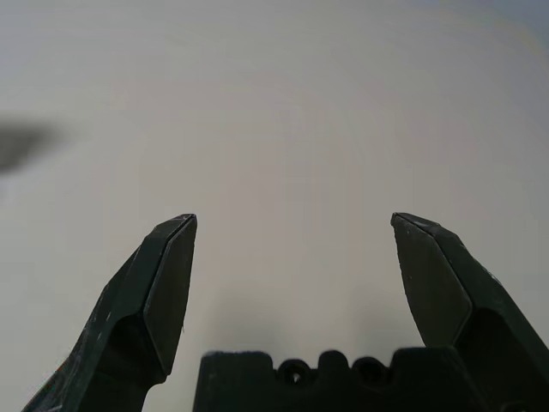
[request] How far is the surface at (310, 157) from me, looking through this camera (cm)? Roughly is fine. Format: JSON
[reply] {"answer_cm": 28}
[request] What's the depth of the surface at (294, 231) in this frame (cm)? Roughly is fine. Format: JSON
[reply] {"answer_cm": 23}
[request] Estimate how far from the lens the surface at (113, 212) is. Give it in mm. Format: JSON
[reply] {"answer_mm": 214}
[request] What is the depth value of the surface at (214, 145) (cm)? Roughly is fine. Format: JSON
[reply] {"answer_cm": 27}
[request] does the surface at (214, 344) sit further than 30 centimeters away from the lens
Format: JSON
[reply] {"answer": false}
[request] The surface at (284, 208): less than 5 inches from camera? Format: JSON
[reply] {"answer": false}
